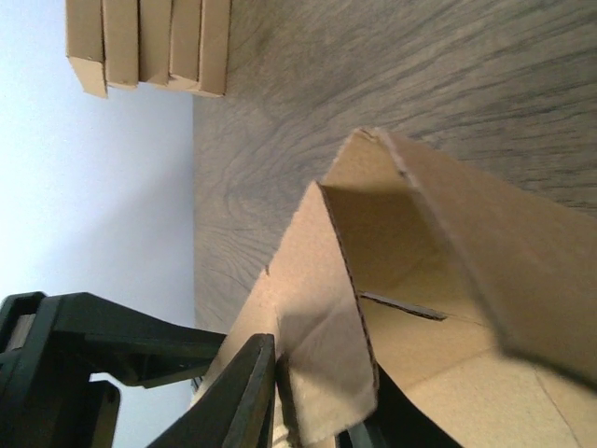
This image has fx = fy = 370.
<question>Which is nearer to the camera, would you say: the surface at 267,271 or the surface at 100,39?</question>
<answer>the surface at 267,271</answer>
<question>is the surface at 246,113 more distant from the lens than the surface at 275,73</question>
<answer>yes</answer>
<question>Tell me if the surface at 378,56 is farther away than the surface at 340,312.</question>
<answer>yes</answer>
<question>How far from the camera would you say the surface at 268,245 is?</question>
<answer>33.0 centimetres</answer>
